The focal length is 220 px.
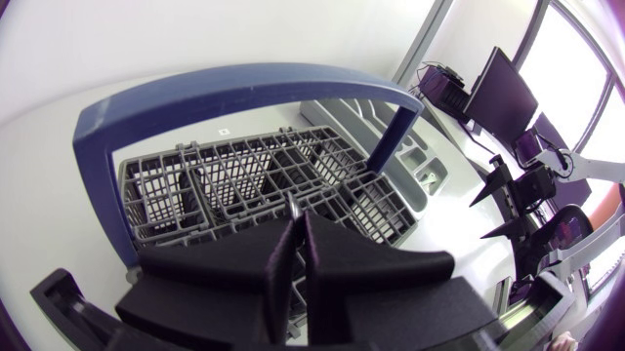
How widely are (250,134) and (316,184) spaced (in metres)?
0.241

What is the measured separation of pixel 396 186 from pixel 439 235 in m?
0.138

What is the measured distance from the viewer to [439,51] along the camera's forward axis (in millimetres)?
1584

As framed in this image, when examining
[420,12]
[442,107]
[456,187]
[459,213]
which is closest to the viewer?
[459,213]

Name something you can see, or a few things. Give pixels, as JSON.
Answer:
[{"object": "basket grid", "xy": [225, 175]}]

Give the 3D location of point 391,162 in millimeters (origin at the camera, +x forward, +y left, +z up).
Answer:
(421, -176, -6)

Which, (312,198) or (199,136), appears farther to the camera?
(199,136)

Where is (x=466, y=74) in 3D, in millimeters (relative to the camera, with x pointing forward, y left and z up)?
(1530, -1507, 785)

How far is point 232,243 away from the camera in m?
0.059

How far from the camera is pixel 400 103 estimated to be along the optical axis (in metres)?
0.125

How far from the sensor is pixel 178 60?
1.481 ft

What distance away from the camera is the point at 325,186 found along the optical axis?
17.7cm

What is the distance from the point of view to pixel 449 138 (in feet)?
2.932

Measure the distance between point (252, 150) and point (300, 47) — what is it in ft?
2.066

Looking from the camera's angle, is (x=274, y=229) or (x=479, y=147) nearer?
(x=274, y=229)

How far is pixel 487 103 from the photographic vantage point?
2.944 ft

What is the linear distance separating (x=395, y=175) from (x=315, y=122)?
198 mm

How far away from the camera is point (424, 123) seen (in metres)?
0.812
